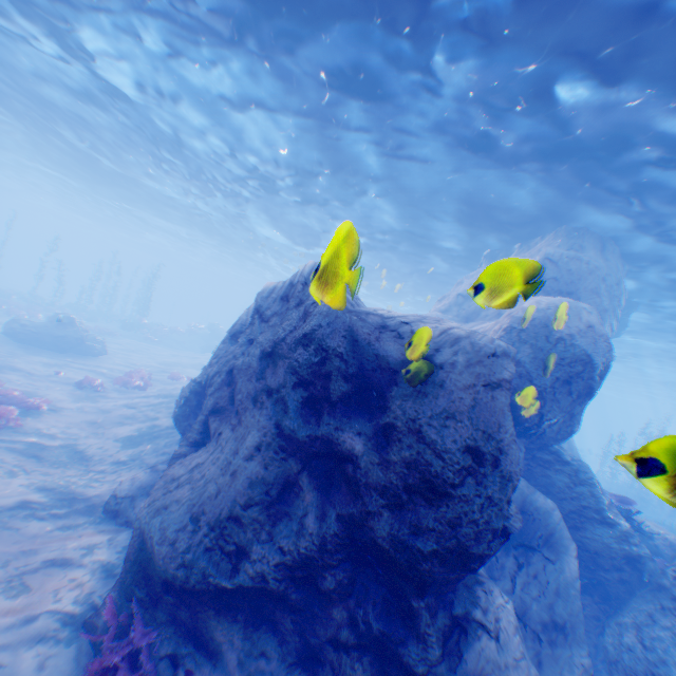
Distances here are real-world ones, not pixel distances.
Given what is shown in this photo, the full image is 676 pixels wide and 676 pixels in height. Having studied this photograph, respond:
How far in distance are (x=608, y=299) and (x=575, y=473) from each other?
22.2 feet

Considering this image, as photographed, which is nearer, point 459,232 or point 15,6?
point 15,6

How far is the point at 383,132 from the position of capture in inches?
441

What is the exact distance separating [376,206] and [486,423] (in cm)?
1445

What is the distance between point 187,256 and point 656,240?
63556 millimetres

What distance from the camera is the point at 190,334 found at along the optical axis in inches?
1554

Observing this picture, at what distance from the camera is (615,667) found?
7.05 m

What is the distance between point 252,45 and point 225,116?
4404 millimetres

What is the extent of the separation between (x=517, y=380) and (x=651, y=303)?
53.8 ft

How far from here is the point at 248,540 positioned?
5.00 meters

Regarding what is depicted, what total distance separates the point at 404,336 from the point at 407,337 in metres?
0.07

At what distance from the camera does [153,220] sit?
38344mm

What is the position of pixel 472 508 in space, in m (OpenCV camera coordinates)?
(1.74, 2.20, 4.36)

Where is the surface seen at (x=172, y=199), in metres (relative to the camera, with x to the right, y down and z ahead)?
(-13.31, -11.19, 27.22)

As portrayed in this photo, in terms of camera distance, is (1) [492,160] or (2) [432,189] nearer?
(1) [492,160]

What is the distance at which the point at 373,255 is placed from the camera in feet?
81.7

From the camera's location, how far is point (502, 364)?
5.01 m

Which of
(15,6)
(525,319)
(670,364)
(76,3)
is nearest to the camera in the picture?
(525,319)

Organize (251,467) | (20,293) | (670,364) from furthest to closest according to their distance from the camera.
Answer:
(20,293)
(670,364)
(251,467)

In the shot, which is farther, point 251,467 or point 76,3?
point 76,3

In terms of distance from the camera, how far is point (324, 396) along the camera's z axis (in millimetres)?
5387

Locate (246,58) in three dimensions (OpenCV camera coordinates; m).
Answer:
(-2.68, -8.19, 9.91)

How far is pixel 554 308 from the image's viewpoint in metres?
8.48
